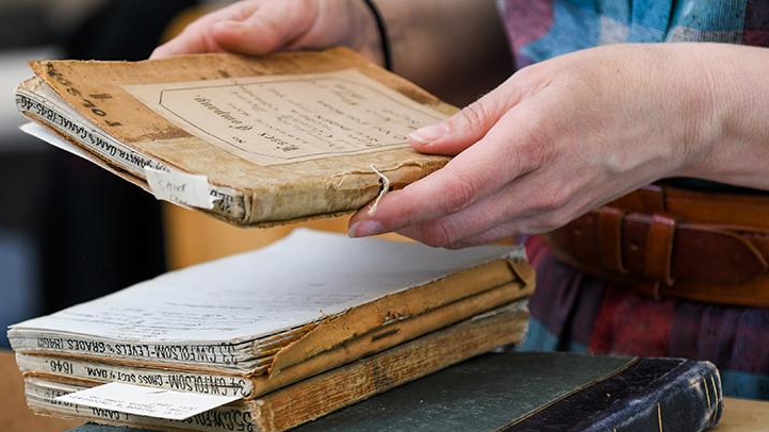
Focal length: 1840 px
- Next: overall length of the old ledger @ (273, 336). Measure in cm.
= 21.9
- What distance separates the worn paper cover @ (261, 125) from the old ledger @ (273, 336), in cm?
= 11.5
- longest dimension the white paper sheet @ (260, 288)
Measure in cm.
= 23.1
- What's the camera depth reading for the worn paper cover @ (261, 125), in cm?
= 80.5
